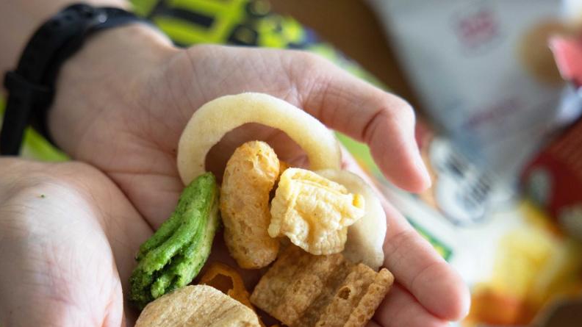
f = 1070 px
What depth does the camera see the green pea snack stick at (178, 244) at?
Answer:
0.360 m
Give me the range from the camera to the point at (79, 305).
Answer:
0.324 m
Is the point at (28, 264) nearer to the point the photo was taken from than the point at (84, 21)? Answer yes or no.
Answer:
Yes
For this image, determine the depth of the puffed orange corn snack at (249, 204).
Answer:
0.370 m
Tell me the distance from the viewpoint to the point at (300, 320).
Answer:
0.375 m
